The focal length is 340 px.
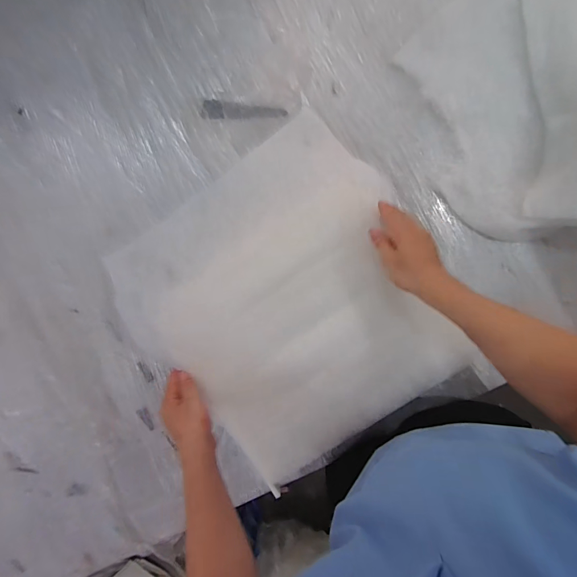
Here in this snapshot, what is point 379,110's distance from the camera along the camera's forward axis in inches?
24.71

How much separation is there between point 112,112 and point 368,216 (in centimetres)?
51.0

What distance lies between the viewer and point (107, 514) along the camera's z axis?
736 millimetres

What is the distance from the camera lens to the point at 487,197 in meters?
0.623

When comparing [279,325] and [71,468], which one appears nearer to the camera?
[279,325]

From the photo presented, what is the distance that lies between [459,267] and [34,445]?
0.950m

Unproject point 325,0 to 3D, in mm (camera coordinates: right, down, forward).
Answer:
(66, -507, 603)

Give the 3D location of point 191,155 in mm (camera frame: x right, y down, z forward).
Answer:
(-182, -251, 643)

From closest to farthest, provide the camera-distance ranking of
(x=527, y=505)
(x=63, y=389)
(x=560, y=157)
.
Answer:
(x=527, y=505)
(x=560, y=157)
(x=63, y=389)

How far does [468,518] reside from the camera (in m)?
0.266

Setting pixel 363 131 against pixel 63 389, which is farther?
pixel 63 389

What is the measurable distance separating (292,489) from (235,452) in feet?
2.889

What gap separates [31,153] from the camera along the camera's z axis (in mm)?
647

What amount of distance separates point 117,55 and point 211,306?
493mm

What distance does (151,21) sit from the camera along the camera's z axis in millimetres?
611

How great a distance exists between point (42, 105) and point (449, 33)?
2.444ft

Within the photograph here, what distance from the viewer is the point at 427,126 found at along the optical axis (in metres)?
0.627

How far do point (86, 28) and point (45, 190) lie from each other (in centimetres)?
30.4

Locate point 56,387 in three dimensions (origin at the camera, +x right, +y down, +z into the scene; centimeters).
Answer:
(-47.5, 20.2, 70.0)

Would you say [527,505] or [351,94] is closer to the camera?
[527,505]

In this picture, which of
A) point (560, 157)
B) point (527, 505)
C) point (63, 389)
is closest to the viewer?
point (527, 505)

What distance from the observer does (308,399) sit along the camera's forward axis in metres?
0.626

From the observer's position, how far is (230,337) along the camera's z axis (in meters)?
0.603
